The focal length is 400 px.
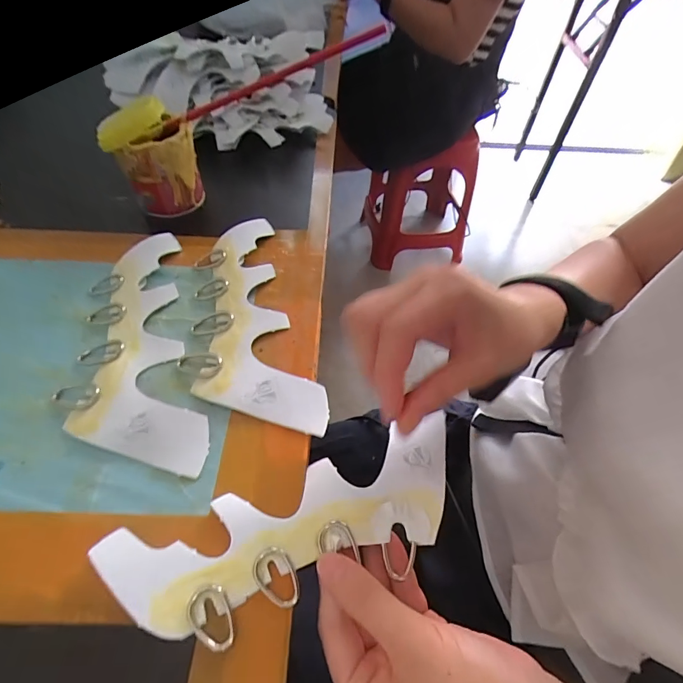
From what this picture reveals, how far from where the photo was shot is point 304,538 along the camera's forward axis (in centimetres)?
21.9

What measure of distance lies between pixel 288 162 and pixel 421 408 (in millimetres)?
401

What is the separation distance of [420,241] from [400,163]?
0.29 metres

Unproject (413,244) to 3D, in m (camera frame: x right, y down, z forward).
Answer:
(0.253, -0.339, 1.392)

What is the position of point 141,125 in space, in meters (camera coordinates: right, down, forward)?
(-0.173, -0.186, 0.343)

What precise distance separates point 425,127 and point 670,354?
1.00 metres

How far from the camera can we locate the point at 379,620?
185mm

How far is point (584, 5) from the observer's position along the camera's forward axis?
1.56m

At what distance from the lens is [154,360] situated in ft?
0.94

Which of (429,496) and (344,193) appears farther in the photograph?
(344,193)

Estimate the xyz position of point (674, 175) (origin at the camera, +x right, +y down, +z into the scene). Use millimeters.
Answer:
(1509, -751, 1802)

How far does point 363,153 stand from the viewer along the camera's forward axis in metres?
1.12

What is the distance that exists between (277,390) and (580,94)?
1.78 m

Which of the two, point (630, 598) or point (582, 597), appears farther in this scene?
point (582, 597)

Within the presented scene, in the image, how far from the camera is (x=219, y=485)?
0.778ft

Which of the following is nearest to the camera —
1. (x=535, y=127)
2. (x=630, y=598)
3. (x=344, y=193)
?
(x=630, y=598)

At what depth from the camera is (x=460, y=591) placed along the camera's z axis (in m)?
0.33

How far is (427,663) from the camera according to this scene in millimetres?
171

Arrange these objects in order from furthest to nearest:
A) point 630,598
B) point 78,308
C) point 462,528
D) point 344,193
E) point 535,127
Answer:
1. point 535,127
2. point 344,193
3. point 462,528
4. point 78,308
5. point 630,598

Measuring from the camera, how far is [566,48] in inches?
66.52

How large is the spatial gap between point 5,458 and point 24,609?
90 mm

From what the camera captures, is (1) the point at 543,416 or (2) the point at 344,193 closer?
(1) the point at 543,416

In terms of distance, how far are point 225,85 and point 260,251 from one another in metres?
0.24
